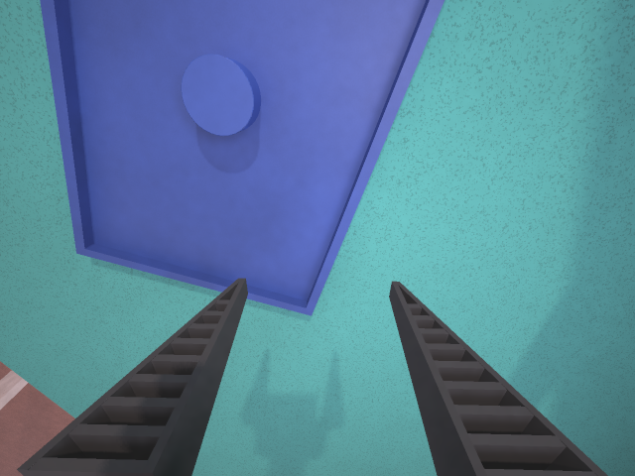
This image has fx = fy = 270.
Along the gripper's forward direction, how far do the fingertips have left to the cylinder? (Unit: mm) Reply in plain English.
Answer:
The forward offset of the cylinder from the gripper's fingertips along the gripper's axis is 89 millimetres.
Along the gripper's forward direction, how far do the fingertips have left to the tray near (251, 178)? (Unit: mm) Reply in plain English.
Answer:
The forward offset of the tray from the gripper's fingertips along the gripper's axis is 109 millimetres.
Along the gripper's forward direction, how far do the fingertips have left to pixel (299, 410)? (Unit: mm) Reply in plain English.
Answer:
The forward offset of pixel (299, 410) from the gripper's fingertips along the gripper's axis is 110 millimetres.
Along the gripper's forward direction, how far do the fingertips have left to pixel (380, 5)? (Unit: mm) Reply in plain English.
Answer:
The forward offset of pixel (380, 5) from the gripper's fingertips along the gripper's axis is 107 millimetres.
